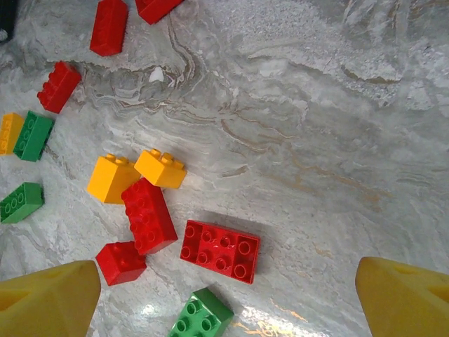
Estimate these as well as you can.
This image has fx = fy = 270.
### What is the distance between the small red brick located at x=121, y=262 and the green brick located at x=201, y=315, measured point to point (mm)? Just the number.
87

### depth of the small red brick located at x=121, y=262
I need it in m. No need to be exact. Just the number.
0.24

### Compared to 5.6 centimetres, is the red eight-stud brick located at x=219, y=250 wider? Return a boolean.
False

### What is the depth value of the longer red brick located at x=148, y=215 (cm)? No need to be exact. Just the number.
24

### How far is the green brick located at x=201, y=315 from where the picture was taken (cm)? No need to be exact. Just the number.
20

